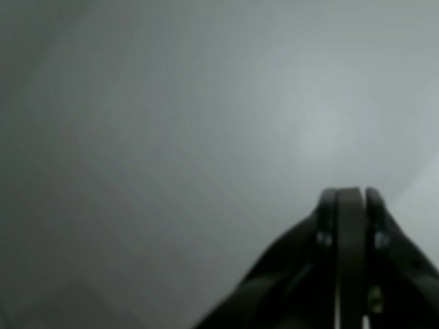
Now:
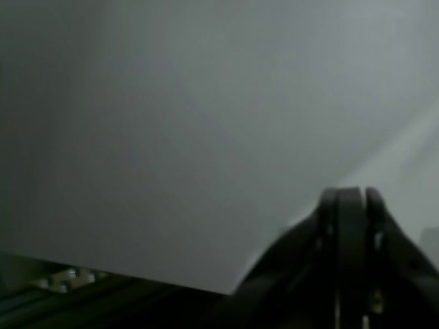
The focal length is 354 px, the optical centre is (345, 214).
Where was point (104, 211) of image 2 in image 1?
out of view
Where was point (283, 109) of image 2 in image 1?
[179, 185]
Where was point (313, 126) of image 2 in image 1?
[203, 201]
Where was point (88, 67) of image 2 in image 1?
out of view
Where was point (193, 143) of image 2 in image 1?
[89, 209]
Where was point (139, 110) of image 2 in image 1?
[39, 177]
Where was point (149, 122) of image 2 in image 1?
[48, 188]
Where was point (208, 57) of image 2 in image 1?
[117, 138]
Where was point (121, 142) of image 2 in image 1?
[14, 204]
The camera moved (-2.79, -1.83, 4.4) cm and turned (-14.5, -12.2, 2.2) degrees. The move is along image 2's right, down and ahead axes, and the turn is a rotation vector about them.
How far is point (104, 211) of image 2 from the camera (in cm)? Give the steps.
In image 1: out of view, so can't triangulate
Depth by eye: about 28.0 cm
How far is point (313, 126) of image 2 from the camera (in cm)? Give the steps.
In image 1: (203, 201)
Lens distortion: small
Without the rotation = (203, 201) rotated by (14.5, 12.2, -2.2) degrees = (279, 116)
Disparity in x = 279 - 313 = -34 px
Pixels from centre = 279 - 345 = -66 px
Depth = (focal length * move right - pixels from centre * move ahead) / disparity = (354 * (-2.79) - (-66) * 4.4) / (-34) = (-987.66 - (-290.4)) / (-34) = -697.26 / (-34) = 20.5 cm
